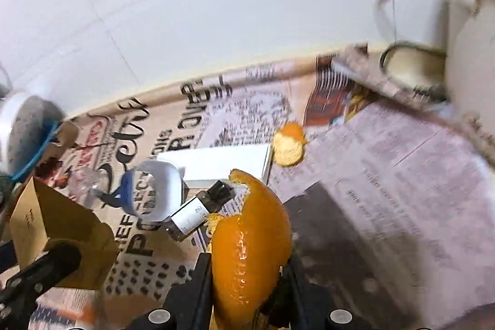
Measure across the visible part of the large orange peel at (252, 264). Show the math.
Physical span ~ 2.7 cm
Edges: (211, 252), (279, 273)
Span in the image = sqrt((279 - 211)**2 + (273 - 252)**2) = 71 px
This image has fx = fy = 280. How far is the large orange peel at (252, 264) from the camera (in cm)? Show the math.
Depth = focal length * physical span / span in the image = 280 * 2.7 / 71 = 10.6 cm
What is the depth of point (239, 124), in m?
0.393
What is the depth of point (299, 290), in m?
0.090
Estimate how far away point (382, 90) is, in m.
0.291
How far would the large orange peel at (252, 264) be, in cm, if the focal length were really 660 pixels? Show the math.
Depth = focal length * physical span / span in the image = 660 * 2.7 / 71 = 25.1 cm
